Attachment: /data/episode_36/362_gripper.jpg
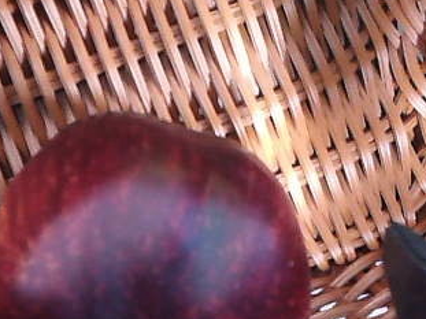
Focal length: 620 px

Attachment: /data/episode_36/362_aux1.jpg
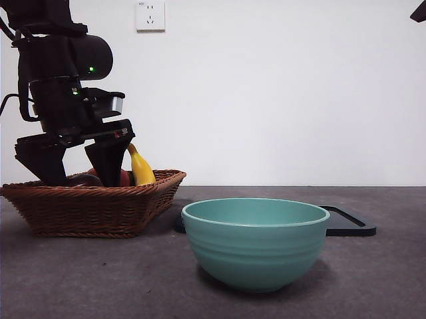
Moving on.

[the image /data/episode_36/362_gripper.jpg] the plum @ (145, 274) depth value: 9.6 cm.
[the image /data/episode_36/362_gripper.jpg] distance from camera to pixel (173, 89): 15.8 cm.
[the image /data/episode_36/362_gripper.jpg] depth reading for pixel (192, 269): 9.8 cm.
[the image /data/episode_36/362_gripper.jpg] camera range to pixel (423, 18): 14.5 cm.
